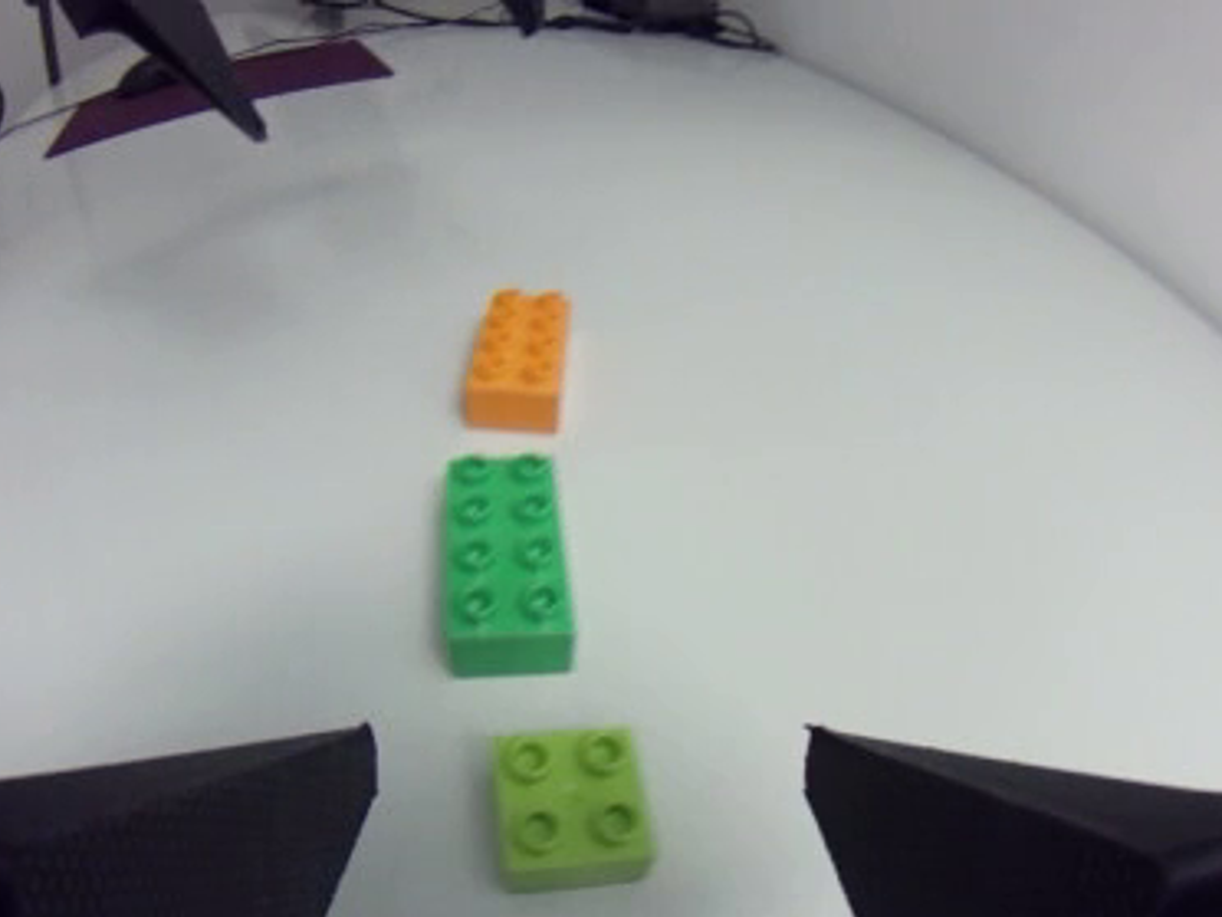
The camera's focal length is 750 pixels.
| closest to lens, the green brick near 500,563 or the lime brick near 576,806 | the lime brick |
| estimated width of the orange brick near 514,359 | 3.2 cm |
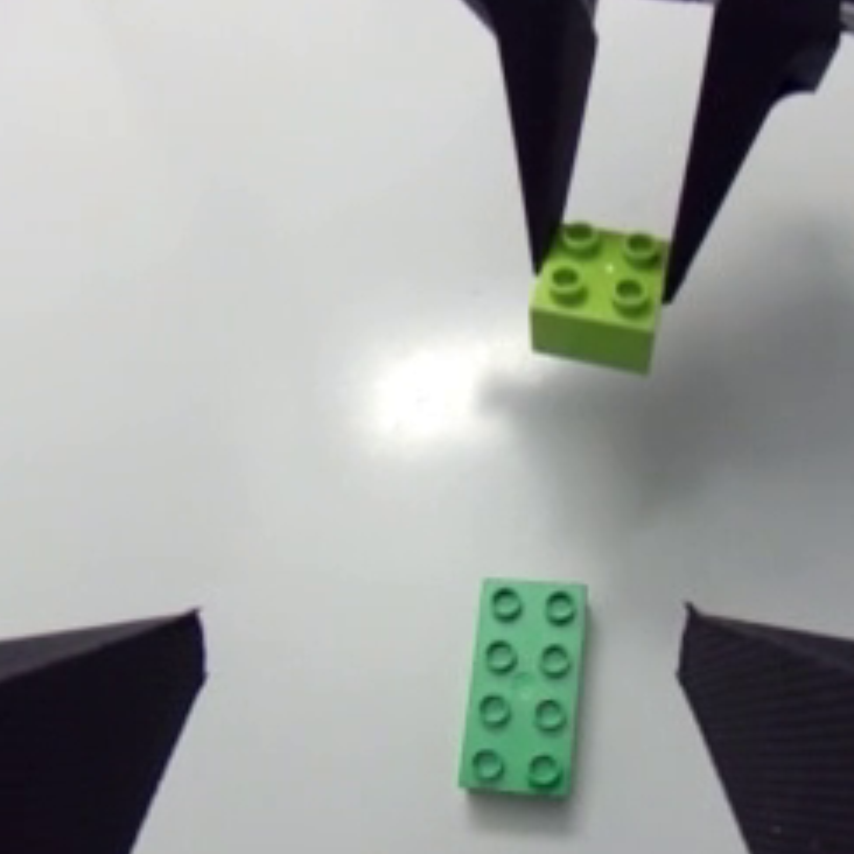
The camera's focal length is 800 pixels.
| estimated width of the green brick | 3.1 cm |
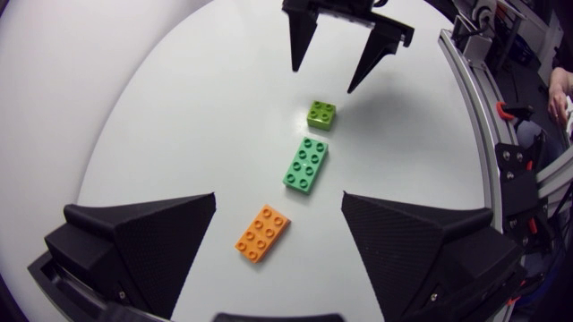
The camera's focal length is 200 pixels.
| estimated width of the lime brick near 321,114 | 3.5 cm |
